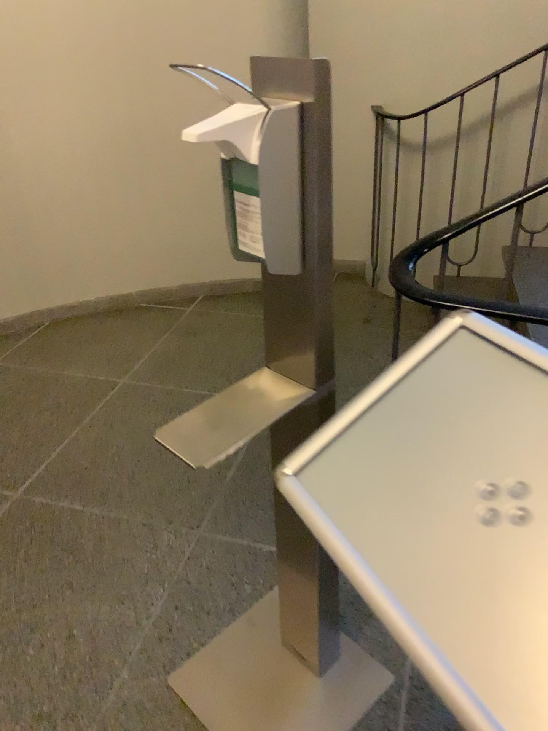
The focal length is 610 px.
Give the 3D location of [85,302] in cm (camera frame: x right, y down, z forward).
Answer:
(-100, -29, 325)

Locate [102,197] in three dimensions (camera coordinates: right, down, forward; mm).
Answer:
(-849, -801, 3023)

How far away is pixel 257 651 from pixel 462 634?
1136 mm

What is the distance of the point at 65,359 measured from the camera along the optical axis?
9.31 feet

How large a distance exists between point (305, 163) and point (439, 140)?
2488 millimetres

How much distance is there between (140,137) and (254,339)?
1128mm

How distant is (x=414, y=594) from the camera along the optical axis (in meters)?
0.57

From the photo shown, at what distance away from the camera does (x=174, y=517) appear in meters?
1.95

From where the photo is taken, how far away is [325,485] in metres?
0.70

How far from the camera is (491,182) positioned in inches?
122

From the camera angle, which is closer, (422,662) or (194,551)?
(422,662)

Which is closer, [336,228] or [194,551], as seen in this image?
[194,551]

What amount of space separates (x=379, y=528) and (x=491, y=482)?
0.12 m

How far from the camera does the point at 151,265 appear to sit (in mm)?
3279

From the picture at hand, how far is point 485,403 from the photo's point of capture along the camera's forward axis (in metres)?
0.66

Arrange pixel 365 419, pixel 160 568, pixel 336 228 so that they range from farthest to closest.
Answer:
pixel 336 228 → pixel 160 568 → pixel 365 419

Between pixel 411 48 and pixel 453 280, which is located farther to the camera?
pixel 453 280

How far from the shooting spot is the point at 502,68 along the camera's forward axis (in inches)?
112

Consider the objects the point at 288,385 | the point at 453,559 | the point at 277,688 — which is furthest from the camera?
the point at 277,688

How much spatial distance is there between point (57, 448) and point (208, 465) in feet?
5.07

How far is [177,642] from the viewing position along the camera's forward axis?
157cm

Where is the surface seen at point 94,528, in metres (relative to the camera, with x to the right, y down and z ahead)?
(-0.57, 0.54, 1.92)

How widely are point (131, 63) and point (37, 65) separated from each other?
409mm
